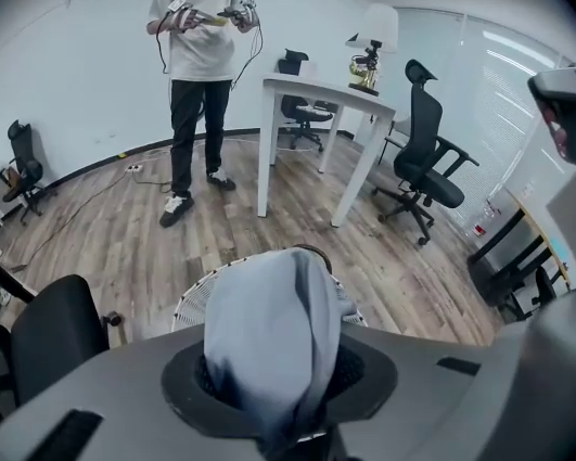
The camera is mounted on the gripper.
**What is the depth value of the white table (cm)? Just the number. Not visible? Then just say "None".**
54

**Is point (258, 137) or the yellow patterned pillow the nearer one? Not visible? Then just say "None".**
None

